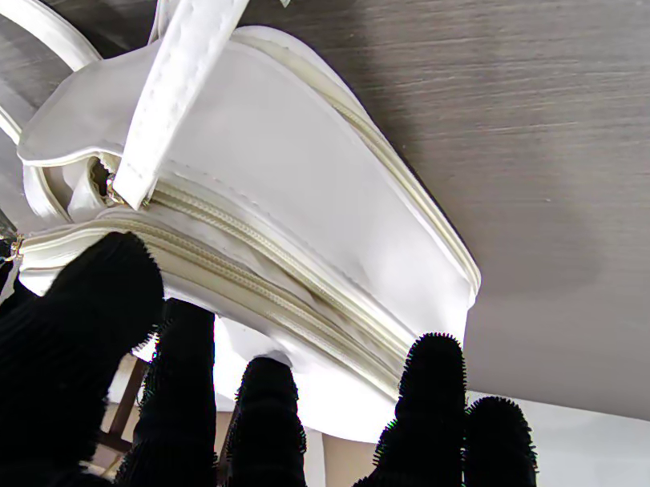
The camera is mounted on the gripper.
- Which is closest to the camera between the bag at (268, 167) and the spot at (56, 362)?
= spot at (56, 362)
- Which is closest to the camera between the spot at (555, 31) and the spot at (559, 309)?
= spot at (555, 31)
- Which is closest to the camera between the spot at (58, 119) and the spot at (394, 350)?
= spot at (58, 119)
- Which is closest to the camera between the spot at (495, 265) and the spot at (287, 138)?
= spot at (287, 138)
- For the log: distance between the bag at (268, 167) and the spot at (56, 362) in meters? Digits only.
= 0.10
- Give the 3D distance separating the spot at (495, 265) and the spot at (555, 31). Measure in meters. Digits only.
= 0.16
